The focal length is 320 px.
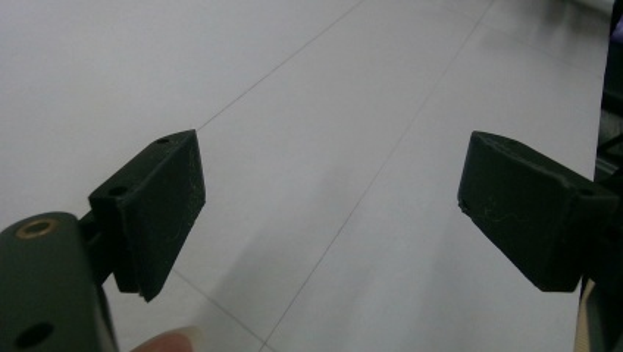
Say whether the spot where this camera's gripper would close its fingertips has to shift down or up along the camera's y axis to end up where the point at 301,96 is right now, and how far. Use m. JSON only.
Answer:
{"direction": "up", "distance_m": 0.044}

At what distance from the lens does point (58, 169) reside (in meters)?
0.142

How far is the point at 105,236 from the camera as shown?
6.5 cm

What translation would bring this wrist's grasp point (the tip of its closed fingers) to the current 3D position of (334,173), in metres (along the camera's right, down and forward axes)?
(0.007, 0.003, 0.057)

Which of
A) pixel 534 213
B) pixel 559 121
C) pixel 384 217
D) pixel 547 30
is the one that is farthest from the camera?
pixel 547 30

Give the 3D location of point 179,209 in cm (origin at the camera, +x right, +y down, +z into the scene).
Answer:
(-3.4, 0.8, 8.2)

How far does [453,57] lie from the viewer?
243 millimetres

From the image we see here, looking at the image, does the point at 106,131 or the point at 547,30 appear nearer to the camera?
the point at 106,131

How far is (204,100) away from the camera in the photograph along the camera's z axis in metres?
0.180

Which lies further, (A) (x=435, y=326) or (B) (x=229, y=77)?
(B) (x=229, y=77)

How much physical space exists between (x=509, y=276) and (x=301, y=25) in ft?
0.682

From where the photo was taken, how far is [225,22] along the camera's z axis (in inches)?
8.84

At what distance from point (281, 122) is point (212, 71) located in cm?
5.7

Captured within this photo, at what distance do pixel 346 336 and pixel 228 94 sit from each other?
140 mm

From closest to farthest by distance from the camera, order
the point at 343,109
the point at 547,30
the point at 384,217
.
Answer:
1. the point at 384,217
2. the point at 343,109
3. the point at 547,30

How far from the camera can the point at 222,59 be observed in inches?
7.96

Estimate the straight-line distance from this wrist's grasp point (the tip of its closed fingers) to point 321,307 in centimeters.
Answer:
6.0

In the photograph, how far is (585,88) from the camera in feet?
0.807

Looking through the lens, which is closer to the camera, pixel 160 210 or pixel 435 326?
pixel 160 210

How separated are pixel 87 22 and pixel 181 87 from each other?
0.085 meters

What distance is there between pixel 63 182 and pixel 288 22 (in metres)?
0.178

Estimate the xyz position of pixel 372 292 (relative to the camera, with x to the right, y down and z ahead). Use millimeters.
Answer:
(26, 49, 133)

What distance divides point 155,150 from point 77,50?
0.158 metres

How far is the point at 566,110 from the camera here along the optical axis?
0.227m

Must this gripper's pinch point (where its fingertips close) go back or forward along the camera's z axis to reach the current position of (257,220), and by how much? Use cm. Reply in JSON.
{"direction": "forward", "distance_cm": 3.6}

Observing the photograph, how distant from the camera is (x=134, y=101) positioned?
0.562 ft

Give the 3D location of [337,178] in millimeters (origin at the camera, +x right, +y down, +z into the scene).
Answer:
(13, 1, 164)
